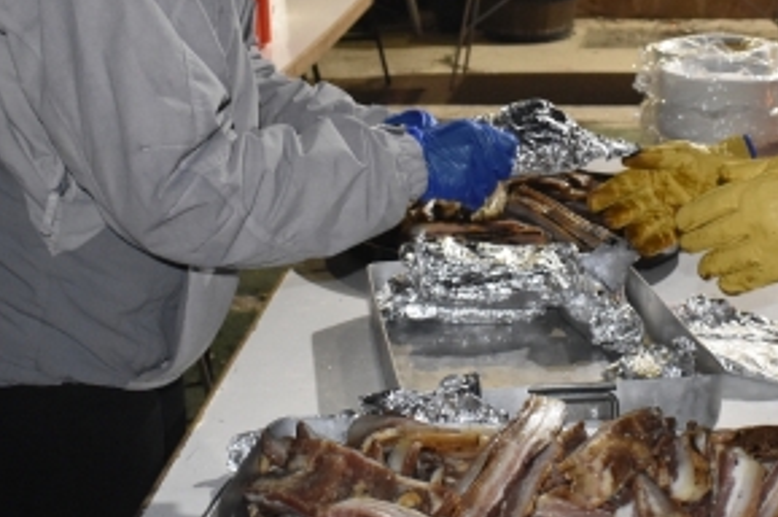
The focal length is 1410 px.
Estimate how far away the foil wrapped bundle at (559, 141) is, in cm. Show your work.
Opposite edges: (480, 117), (637, 147)
Physical size ≈ 39.6 cm
Size in pixels = √((637 - 480)² + (147 - 117)²) = 160 px
Depth = focal length · physical size / size in pixels = 1410 · 39.6 / 160 = 349.0 cm
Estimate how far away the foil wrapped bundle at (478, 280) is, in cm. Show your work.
Opposite edges: (390, 277), (572, 288)
Physical size ≈ 33.0 cm
Size in pixels = √((572 - 390)² + (288 - 277)²) = 182 px
Depth = focal length · physical size / size in pixels = 1410 · 33.0 / 182 = 255.7 cm
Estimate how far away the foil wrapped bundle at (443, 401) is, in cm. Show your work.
Opposite edges: (358, 411), (508, 412)
Physical size ≈ 21.5 cm
Size in pixels = √((508 - 358)² + (412 - 411)²) = 150 px
Depth = focal length · physical size / size in pixels = 1410 · 21.5 / 150 = 202.1 cm
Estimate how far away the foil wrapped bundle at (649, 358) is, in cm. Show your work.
Opposite edges: (607, 368), (694, 367)
Physical size ≈ 14.5 cm
Size in pixels = √((694 - 607)² + (368 - 367)²) = 87 px
Depth = focal length · physical size / size in pixels = 1410 · 14.5 / 87 = 235.0 cm
